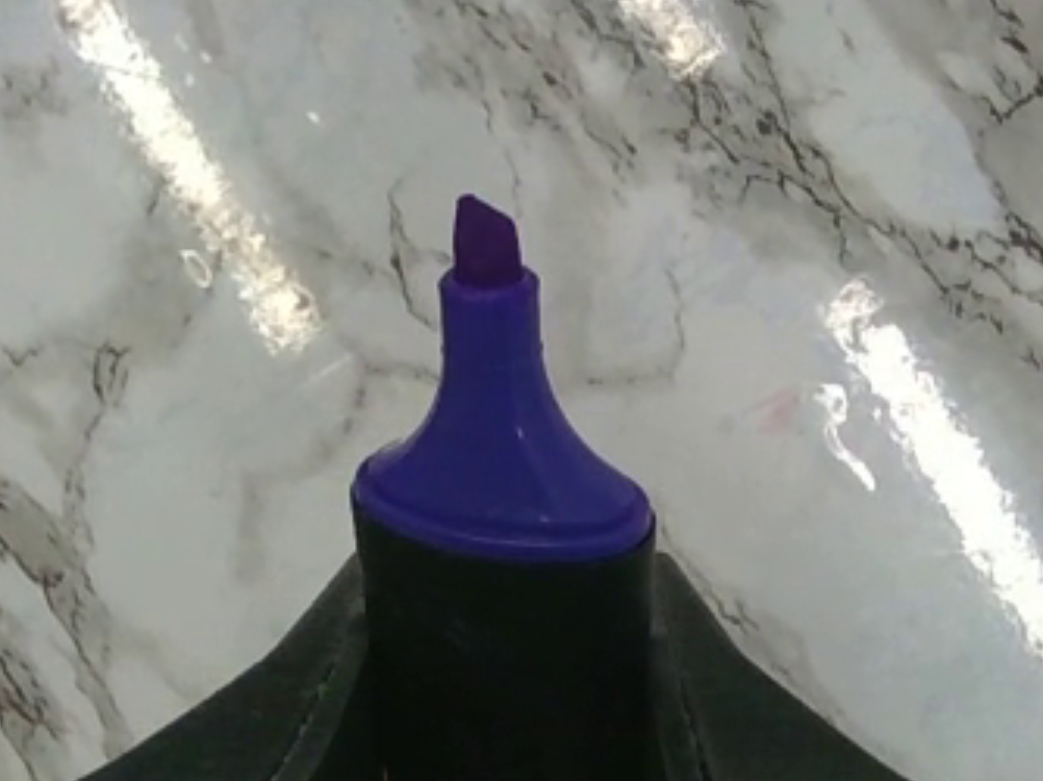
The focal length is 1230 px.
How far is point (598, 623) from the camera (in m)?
0.112
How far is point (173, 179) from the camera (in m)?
0.261
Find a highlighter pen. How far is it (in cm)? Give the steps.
Position in the image: (507, 545)
Edge pixels: (373, 665), (646, 635)
Size in pixels = √((646 - 373)² + (665 - 635)²) = 275 px
True size ≈ 2.6 cm
Distance = focal length × true size / size in pixels = 1230 × 2.6 / 275 = 11.6 cm
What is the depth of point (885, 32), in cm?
24.4
